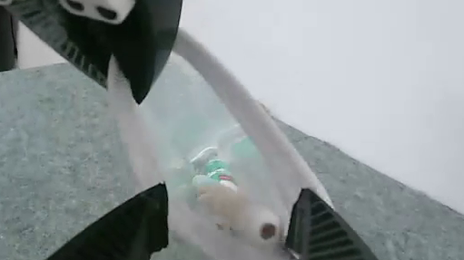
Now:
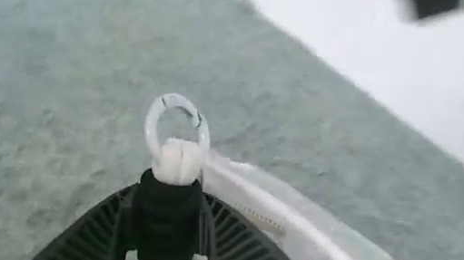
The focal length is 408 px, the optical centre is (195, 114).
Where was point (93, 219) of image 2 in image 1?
on the gripper
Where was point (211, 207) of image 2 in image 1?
on the gripper
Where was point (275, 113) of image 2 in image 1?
hidden
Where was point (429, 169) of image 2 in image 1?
out of view
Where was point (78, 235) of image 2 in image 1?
on the gripper
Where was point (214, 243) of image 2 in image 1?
on the gripper
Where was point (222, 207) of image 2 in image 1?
on the gripper
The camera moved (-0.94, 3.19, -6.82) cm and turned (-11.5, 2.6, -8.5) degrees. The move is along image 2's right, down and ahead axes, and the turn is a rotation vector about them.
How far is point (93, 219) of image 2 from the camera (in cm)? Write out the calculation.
Same point in image 1: it moves with the camera, so can't triangulate
Estimated depth ≈ 10.7 cm
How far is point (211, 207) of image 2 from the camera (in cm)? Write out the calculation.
Same point in image 1: it moves with the camera, so can't triangulate
Estimated depth ≈ 11.8 cm
